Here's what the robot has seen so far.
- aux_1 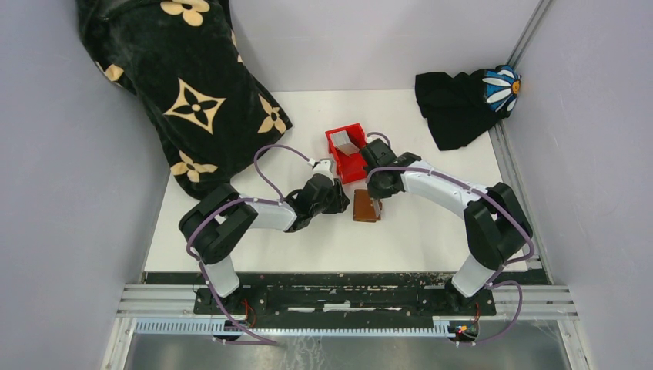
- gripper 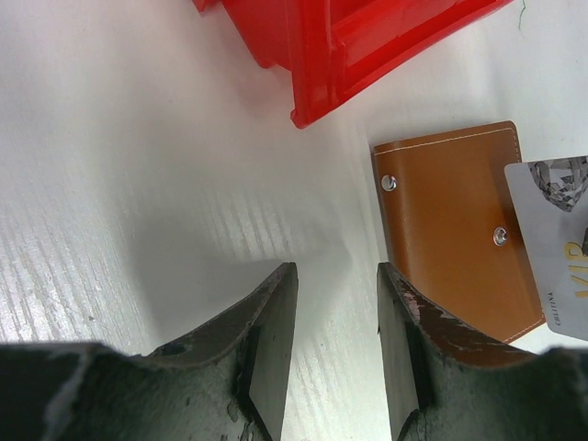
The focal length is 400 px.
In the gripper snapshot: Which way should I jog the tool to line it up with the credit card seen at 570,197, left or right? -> right
